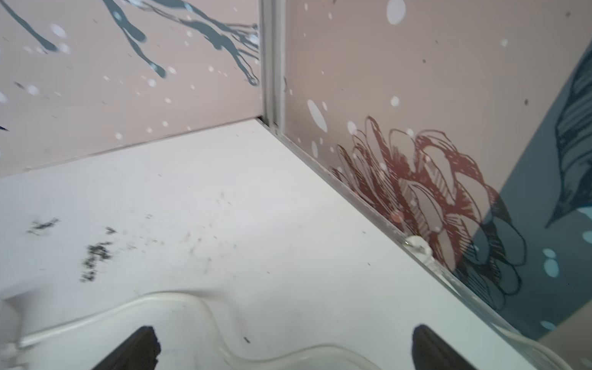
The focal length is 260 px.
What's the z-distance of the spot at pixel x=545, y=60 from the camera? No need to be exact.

About 19 centimetres

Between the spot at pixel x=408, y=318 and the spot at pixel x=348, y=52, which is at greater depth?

The spot at pixel x=348, y=52

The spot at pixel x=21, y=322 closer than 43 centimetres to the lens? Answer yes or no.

Yes

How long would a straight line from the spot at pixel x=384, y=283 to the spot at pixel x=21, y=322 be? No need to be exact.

About 31 centimetres

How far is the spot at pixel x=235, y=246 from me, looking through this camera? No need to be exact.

About 27 centimetres

